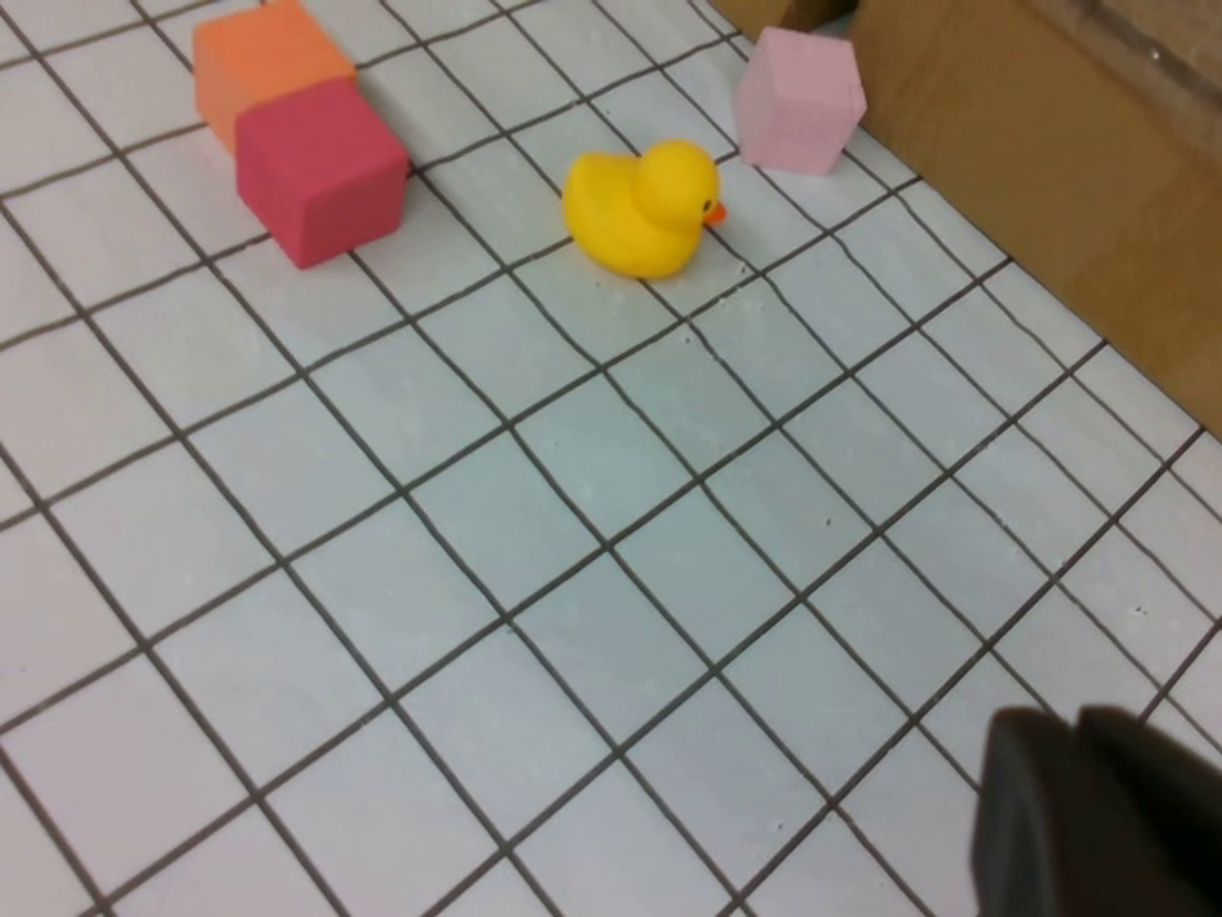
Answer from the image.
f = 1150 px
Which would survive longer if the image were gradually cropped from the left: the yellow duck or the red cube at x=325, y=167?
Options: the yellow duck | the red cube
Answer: the yellow duck
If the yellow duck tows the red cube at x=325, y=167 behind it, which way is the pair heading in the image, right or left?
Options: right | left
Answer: right
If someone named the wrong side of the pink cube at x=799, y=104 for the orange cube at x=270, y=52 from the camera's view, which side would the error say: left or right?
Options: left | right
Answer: right
